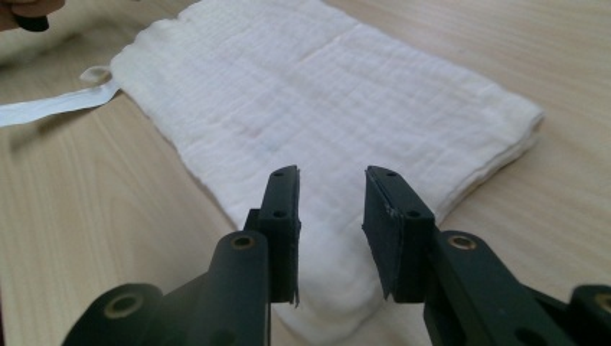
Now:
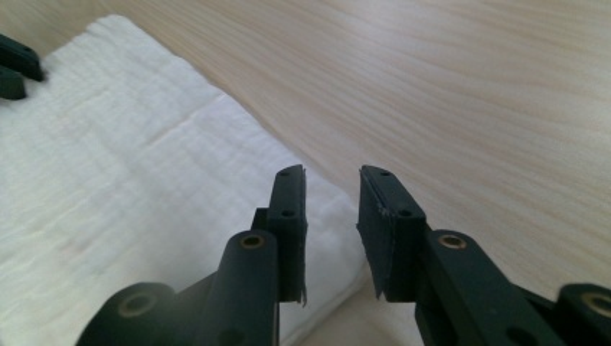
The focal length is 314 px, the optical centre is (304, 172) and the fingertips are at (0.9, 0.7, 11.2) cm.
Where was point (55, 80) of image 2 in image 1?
[201, 23]
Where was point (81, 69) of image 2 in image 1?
[222, 15]
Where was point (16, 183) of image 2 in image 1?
[188, 93]
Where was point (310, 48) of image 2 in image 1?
out of view
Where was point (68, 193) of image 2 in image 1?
[235, 97]
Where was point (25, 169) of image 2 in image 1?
[192, 84]
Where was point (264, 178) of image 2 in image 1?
[417, 76]
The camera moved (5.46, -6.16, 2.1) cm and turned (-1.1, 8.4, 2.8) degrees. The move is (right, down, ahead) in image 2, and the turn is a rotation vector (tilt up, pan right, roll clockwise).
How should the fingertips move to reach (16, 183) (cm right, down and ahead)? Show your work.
Same point in image 1: (188, 93)
Lens distortion: small
Without the rotation = (188, 93) rotated by (1.1, -8.4, -2.8) degrees = (127, 88)
Shift in x = 127 − 16 = 111 px
Pixels from centre = 127 − 304 = -177 px
Depth = (focal length × move right − pixels from centre × move ahead) ÷ shift = (314 × 5.46 − (-177) × 2.1) ÷ 111 = (1714.44 − (-371.7)) ÷ 111 = 2086.14 ÷ 111 = 18.8 cm
Right of the camera ≈ -17.4 cm
Down from the camera ≈ 0.7 cm
Offset = (right, down, depth) − fingertips = (-17.4, 0.7, 18.8) − (0.9, 0.7, 11.2) = (-18.3, 0.0, 7.6) cm
Is that point where the fingertips would close? no
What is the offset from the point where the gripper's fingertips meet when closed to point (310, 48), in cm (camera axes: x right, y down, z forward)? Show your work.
Same point in image 1: out of view, so can't triangulate
Depth by eye ≈ 20.9 cm
Right of the camera = (x − centre x) × depth ÷ focal length = (310 − 304) × 20.9 ÷ 314 = 0.4 cm
Down from the camera = (y − centre y) × depth ÷ focal length = (48 − 172) × 20.9 ÷ 314 = -8.3 cm
Offset = (right, down, depth) − fingertips = (0.4, -8.3, 20.9) − (0.9, 0.7, 11.2) = (-0.5, -9.0, 9.7) cm
Is that point where the fingertips would close? no
